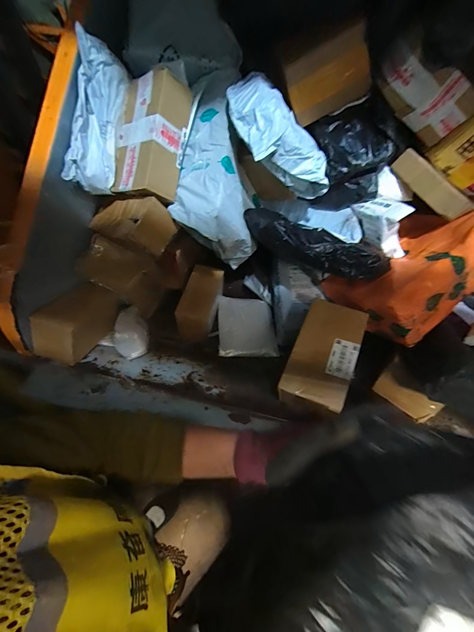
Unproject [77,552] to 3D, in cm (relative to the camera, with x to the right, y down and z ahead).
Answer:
(-12.2, 18.1, 22.5)

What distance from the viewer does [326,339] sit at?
550mm

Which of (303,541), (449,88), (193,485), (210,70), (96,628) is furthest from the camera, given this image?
(193,485)

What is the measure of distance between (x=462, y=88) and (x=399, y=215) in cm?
20.7

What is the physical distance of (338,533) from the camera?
249 mm

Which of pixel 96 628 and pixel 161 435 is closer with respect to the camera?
pixel 96 628

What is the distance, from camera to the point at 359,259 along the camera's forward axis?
50.5cm

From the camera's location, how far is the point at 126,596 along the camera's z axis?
238mm

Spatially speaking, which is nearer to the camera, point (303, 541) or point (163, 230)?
point (303, 541)

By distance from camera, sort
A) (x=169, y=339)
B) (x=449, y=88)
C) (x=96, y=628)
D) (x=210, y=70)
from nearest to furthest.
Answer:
1. (x=96, y=628)
2. (x=449, y=88)
3. (x=210, y=70)
4. (x=169, y=339)

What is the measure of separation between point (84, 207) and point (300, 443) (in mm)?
602

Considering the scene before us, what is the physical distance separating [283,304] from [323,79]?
42.0cm

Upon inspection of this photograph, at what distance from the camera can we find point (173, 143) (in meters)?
0.54

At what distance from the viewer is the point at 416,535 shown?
228 mm

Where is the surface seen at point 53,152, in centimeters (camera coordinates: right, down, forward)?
(-31.2, -27.8, 49.9)

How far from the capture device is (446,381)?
1.490ft

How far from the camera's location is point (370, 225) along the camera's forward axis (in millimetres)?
584

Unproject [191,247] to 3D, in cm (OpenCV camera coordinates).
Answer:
(-10.9, -16.5, 70.3)

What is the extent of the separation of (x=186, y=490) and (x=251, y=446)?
0.99m

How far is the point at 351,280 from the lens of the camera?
0.59 metres

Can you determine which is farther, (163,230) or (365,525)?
(163,230)

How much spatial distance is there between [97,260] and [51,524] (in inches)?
19.76

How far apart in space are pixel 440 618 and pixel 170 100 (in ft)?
2.44
